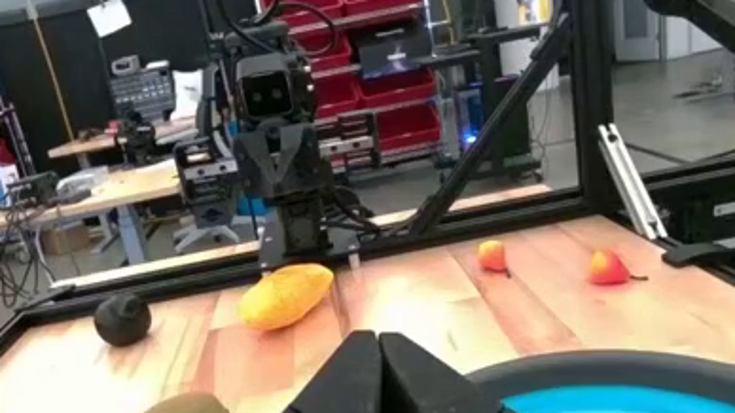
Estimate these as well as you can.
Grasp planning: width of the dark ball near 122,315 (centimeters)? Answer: 5.6 cm.
